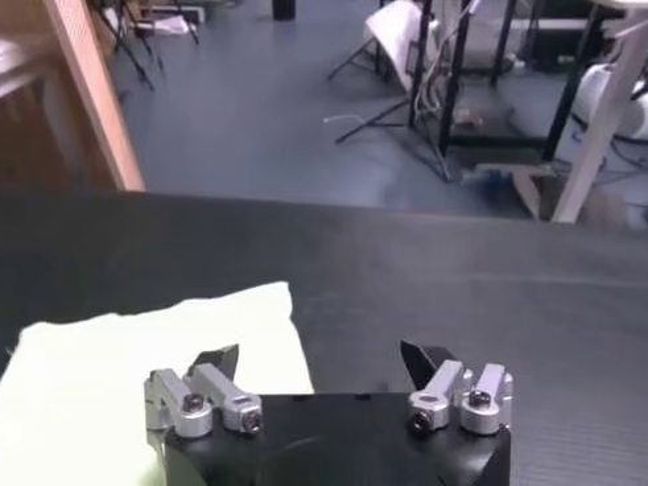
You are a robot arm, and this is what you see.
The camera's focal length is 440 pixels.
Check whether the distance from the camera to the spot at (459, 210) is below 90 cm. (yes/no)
No
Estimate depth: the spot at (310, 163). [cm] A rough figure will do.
Approximately 210 cm.
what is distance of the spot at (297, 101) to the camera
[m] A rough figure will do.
I'd say 2.75 m.
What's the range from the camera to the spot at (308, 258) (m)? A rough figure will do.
The depth is 0.32 m.
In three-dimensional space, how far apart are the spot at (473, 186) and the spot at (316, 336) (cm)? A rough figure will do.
roughly 178 cm
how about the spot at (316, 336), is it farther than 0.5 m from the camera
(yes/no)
No
